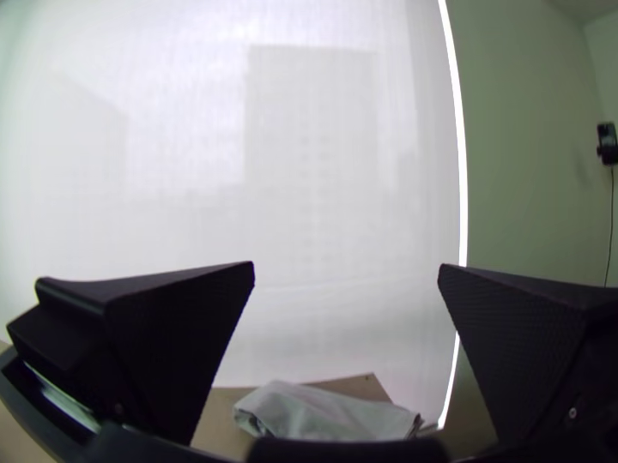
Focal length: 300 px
I need to know which is nearer the camera, pixel (595, 186) or pixel (478, 339). Pixel (478, 339)
Given pixel (456, 271) and pixel (417, 134), return the one farther from the camera. Pixel (417, 134)
What distance is pixel (220, 321) from the camera at? Round it. ~9cm
Say how far pixel (573, 68) is from pixel (478, 339). Round it. ~137cm
Depth reading at pixel (475, 208)? Round it. ~67cm
Need depth of pixel (573, 68) from the camera. Round it. ~69cm
Measure pixel (417, 134) to pixel (595, 186), straight line. Round it. ~93cm
